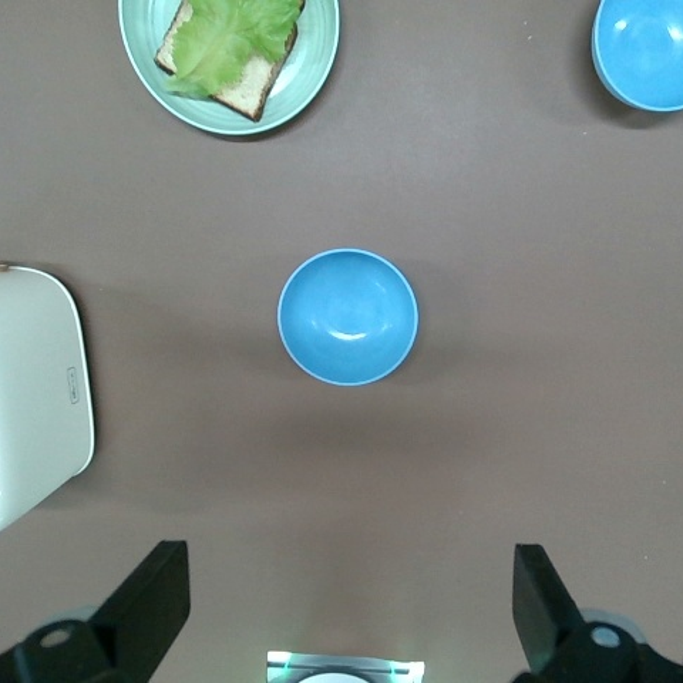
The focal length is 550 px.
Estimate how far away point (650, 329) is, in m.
0.590
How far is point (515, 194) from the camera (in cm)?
55.7
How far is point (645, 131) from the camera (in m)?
0.543
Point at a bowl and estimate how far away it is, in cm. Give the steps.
Location: (347, 312)
Endpoints: (278, 317), (417, 317)
Size in pixels = 417 - 278 = 139 px
Physical size ≈ 13.6 cm
Depth = focal length × physical size / size in pixels = 550 × 13.6 / 139 = 53.8 cm
